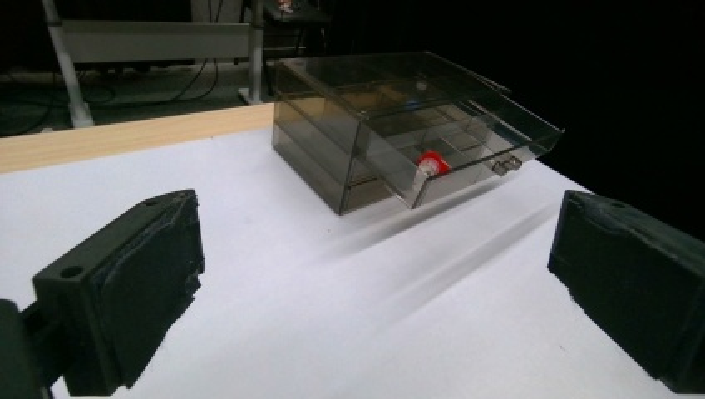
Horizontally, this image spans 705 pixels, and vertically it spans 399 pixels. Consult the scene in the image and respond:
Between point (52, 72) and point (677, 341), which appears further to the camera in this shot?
point (52, 72)

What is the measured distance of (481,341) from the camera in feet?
0.880

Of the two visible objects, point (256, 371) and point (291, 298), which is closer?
point (256, 371)

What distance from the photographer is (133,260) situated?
6.6cm

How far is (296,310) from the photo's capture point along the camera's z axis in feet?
0.849

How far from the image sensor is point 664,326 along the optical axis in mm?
67

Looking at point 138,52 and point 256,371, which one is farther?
point 138,52

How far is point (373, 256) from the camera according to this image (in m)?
0.315

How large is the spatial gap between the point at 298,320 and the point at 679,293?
222 millimetres

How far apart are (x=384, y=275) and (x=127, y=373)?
0.246 m

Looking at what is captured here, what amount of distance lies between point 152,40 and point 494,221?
1616 mm

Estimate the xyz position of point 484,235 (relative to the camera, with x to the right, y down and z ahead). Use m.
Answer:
(0.135, 0.036, 0.369)

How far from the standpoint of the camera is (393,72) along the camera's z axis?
0.448m

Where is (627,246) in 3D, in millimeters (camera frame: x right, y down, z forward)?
(57, 10, 74)

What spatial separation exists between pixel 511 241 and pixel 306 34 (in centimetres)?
251.4

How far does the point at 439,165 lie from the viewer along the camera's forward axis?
0.292 metres

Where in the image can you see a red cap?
[429, 165]

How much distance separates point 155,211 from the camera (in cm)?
7.7
